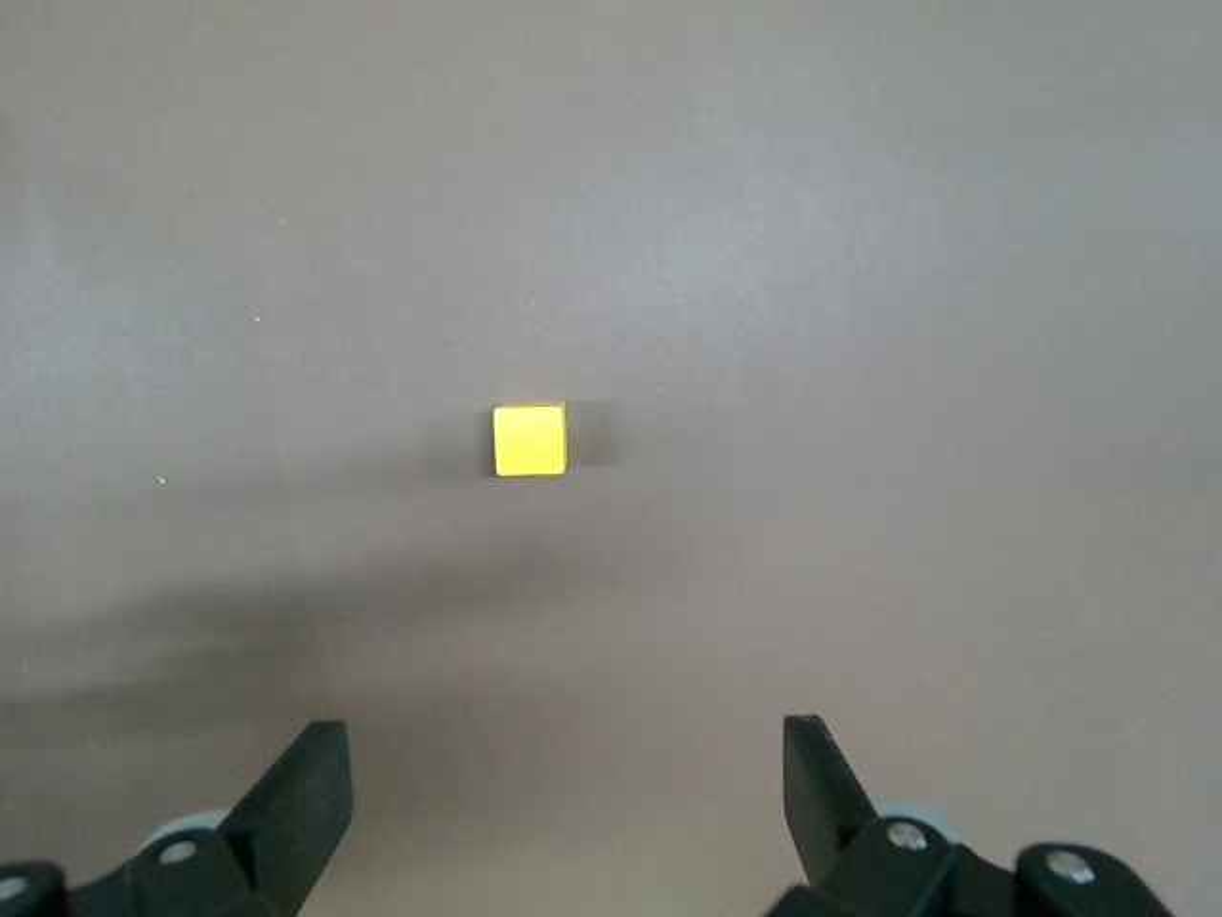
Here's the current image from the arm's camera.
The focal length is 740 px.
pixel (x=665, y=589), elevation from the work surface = 0.0 centimeters
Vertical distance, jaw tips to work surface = 42.8 centimeters
